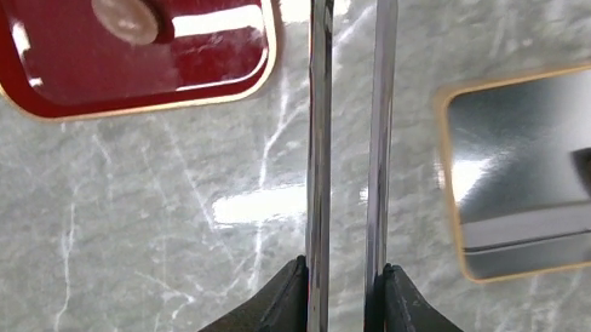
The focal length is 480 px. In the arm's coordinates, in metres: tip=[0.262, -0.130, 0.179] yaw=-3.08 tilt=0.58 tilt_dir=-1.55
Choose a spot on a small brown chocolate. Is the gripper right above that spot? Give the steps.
Small brown chocolate: at (121, 12)
Going straight down, the gripper lands at: (353, 166)
Error right in the image: about -0.129 m
Error up in the image: about 0.091 m
Image right, in the arm's axes = (cos(yaw), sin(yaw)) = (cos(-3.08), sin(-3.08)) = (-0.998, -0.062)
Image up, in the arm's axes = (-sin(yaw), cos(yaw)) = (0.062, -0.998)
Move = error right * image right + error up * image up = -0.129 * (-0.998, -0.062) + 0.091 * (0.062, -0.998) = (0.134, -0.083) m
Target = tip + move = (0.262, -0.130) + (0.134, -0.083) = (0.396, -0.213) m
Length of the move = sqrt(0.134^2 + (-0.083)^2) = 0.158 m
Lined up (within 0.02 m)? 0.158 >= 0.02, so no
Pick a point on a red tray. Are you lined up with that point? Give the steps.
Red tray: at (55, 61)
Going straight down, the gripper lands at: (353, 166)
Error right in the image: about -0.183 m
Error up in the image: about 0.066 m
Image right, in the arm's axes = (cos(yaw), sin(yaw)) = (cos(-3.08), sin(-3.08)) = (-0.998, -0.062)
Image up, in the arm's axes = (-sin(yaw), cos(yaw)) = (0.062, -0.998)
Move = error right * image right + error up * image up = -0.183 * (-0.998, -0.062) + 0.066 * (0.062, -0.998) = (0.187, -0.055) m
Target = tip + move = (0.262, -0.130) + (0.187, -0.055) = (0.449, -0.185) m
Length of the move = sqrt(0.187^2 + (-0.055)^2) = 0.195 m
Lined up (within 0.02 m)? 0.195 >= 0.02, so no
